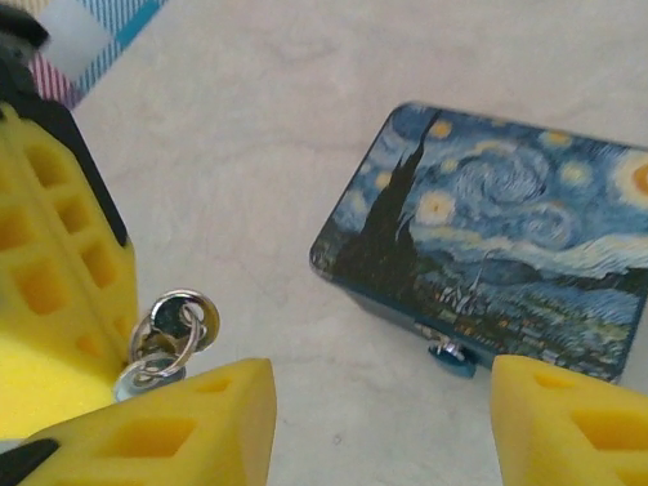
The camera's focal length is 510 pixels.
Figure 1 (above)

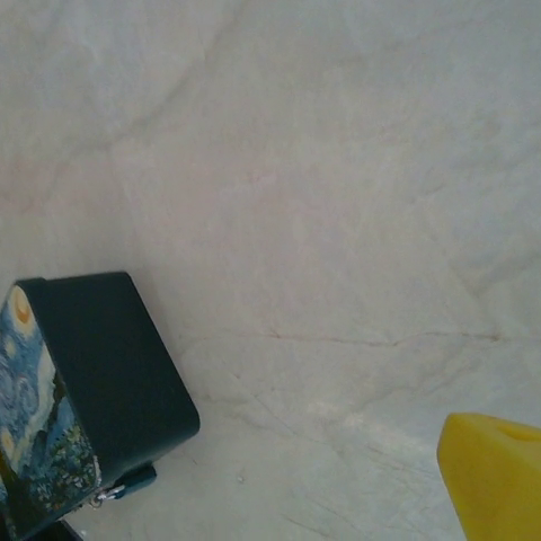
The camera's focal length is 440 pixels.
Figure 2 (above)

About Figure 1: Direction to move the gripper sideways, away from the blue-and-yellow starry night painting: left.
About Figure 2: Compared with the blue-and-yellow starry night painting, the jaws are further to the right in the image.
